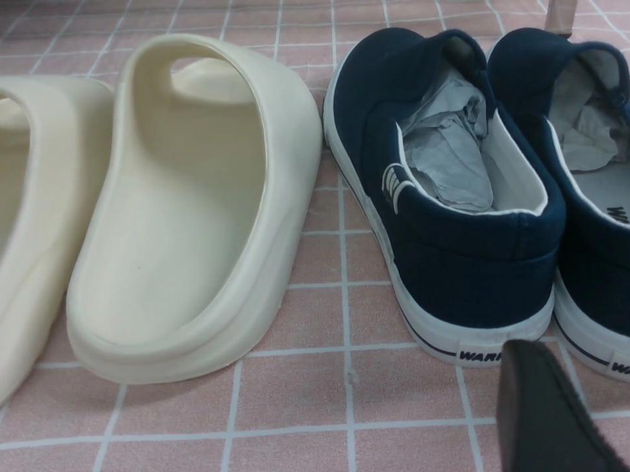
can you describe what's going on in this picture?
two pairs of shoes are sitting side by side on a pinkish tiled surface, with some of them partly cut off by the frame. the left pair is cream and looks like chunky slides, and the right pair is dark blue with white soles and paper stuffed inside. a dark gripper finger pokes in at the bottom right.
Is the navy slip-ons at (x=541, y=189) set back farther from the camera than the spot at (x=298, y=193)? Answer in JSON.
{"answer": false}
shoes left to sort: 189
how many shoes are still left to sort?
189 shoes
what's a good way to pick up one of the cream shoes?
pinch the rim of its opening
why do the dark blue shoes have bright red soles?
they don't, their soles are white with a thin dark stripe.
